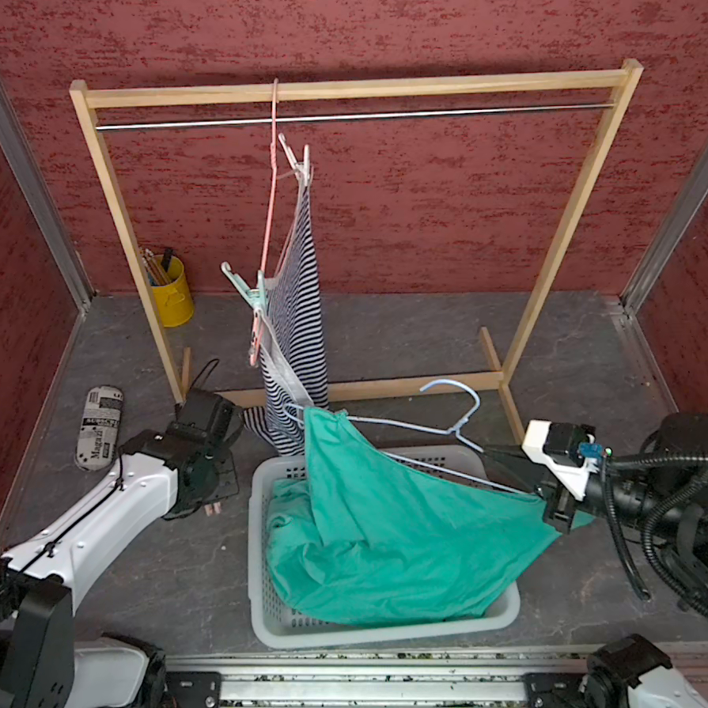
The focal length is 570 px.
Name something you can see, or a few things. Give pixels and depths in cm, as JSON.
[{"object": "pink wire hanger", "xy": [254, 342], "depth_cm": 59.2}, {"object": "mint clothespin lower striped", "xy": [257, 297], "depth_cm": 60.7}, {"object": "yellow pencil cup", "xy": [175, 308], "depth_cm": 113.3}]
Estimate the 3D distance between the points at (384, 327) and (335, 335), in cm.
10.5
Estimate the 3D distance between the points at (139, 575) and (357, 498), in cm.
36.6
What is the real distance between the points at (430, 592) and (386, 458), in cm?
24.3
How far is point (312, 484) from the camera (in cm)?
74.8
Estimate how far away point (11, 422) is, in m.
1.004
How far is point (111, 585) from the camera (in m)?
0.852
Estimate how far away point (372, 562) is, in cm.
80.9
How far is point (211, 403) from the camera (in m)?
0.700
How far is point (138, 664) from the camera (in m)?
0.639
